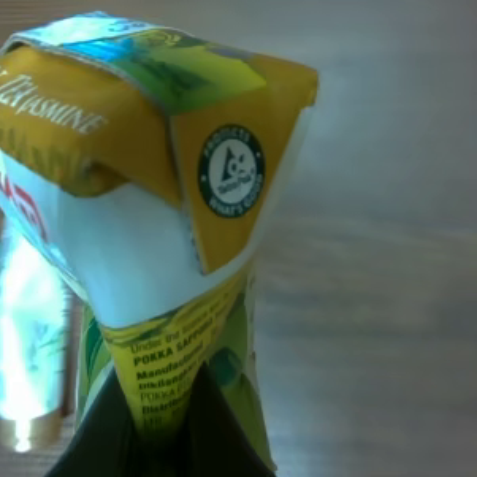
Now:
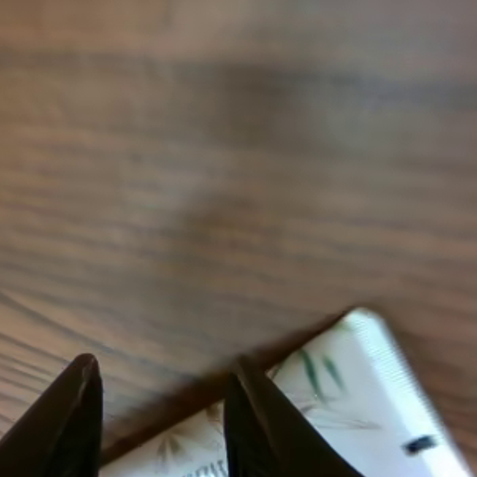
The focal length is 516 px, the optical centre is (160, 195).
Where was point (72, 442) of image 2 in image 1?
on the gripper
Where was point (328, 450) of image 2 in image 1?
on the gripper
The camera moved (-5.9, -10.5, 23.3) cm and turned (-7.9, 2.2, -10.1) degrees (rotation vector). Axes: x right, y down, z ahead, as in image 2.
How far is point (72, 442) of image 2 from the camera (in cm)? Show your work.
In image 1: it moves with the camera, so can't triangulate
Depth ≈ 7.3 cm
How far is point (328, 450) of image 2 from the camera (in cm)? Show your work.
In image 1: it moves with the camera, so can't triangulate
Depth ≈ 6.1 cm
